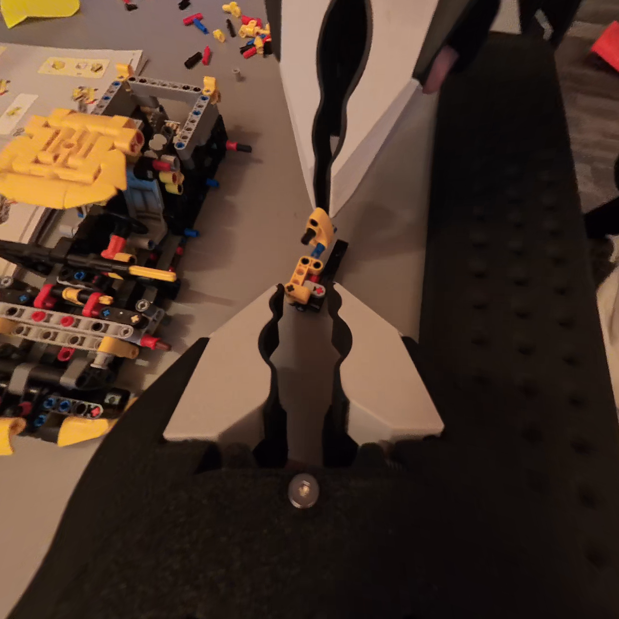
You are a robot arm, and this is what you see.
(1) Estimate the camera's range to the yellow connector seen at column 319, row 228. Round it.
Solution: 14 centimeters or so.
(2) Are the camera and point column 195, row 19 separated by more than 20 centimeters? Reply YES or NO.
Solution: YES
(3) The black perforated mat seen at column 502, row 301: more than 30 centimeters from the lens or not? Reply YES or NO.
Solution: NO
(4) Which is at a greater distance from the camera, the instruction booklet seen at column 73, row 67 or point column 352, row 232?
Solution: the instruction booklet seen at column 73, row 67
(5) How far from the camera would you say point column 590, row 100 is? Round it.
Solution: It's about 131 centimeters away.
